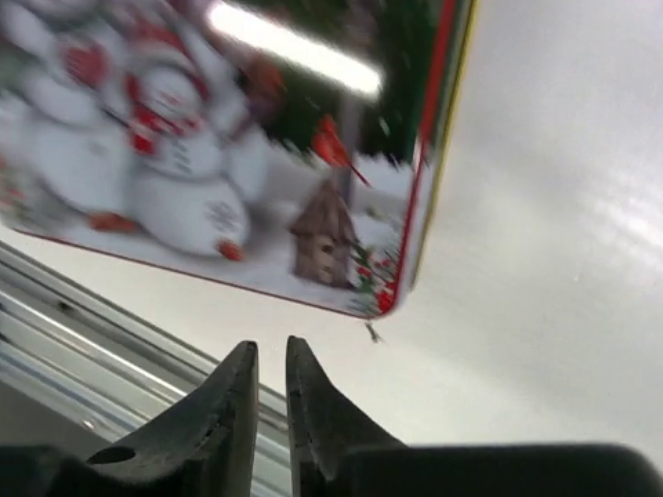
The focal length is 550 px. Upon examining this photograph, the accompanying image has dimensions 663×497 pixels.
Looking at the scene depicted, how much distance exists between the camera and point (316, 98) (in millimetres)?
150

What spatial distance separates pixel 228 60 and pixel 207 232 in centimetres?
5.7

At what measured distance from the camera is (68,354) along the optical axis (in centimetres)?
34.9

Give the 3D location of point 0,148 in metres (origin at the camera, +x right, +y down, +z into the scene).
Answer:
(-0.116, -0.035, 0.185)

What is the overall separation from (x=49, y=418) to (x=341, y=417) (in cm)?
38.7

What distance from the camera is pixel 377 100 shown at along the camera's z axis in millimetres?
147

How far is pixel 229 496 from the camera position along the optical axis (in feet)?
0.30

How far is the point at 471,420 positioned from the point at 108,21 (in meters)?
0.23

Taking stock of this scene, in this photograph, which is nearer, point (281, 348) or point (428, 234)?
point (428, 234)

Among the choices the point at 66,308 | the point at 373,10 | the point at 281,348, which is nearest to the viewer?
the point at 373,10

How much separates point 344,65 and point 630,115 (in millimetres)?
105

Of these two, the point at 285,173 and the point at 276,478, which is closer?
the point at 285,173

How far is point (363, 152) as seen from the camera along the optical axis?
0.509ft

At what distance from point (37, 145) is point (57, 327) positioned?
7.71 inches

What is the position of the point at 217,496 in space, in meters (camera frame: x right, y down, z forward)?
(-0.017, 0.036, 0.077)

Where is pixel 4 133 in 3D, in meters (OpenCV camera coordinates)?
(-0.112, -0.040, 0.181)

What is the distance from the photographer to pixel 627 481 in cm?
3.3

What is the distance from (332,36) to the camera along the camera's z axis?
5.55 inches

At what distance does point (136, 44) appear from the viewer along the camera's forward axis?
6.02 inches

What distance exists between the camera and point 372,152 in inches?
6.09

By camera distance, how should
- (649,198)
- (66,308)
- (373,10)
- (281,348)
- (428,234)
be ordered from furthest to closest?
(66,308) > (281,348) > (428,234) > (649,198) > (373,10)

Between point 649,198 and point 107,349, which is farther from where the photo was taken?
point 107,349

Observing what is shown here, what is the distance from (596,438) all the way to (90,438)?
1.100 feet
